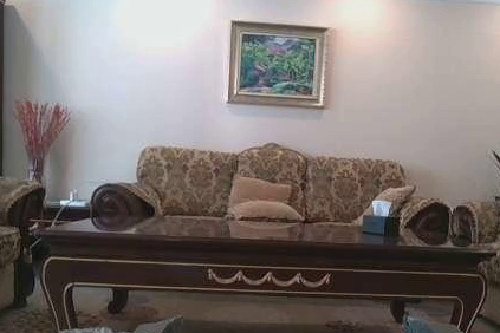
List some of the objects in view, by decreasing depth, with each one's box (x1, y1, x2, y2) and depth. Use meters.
- framed painting: [228, 21, 329, 107]; 3.735 m
- vase with red branches: [15, 100, 70, 184]; 3.567 m
- floral patterned sofa: [92, 144, 450, 243]; 3.453 m
- beige pillow: [229, 176, 292, 207]; 3.416 m
- beige pillow: [355, 185, 416, 226]; 3.077 m
- beige pillow: [227, 201, 304, 222]; 2.929 m
- black tissue box: [362, 215, 400, 236]; 2.047 m

